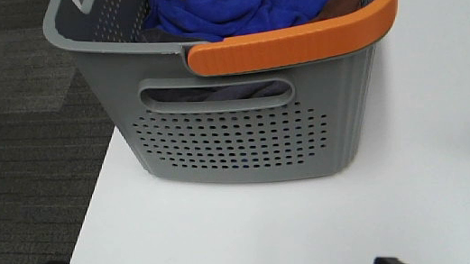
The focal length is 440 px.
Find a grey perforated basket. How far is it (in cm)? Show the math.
Position in the image: (299, 134)
Edges: (52, 43), (358, 139)
Apparent size = sqrt((358 - 52)^2 + (139 - 43)^2) = 321 px
Real size ≈ 27.0 cm
Distance = focal length * real size / apparent size = 440 * 27.0 / 321 = 37.0 cm
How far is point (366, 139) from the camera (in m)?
0.462
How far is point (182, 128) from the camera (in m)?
0.383
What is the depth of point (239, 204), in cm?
44.5
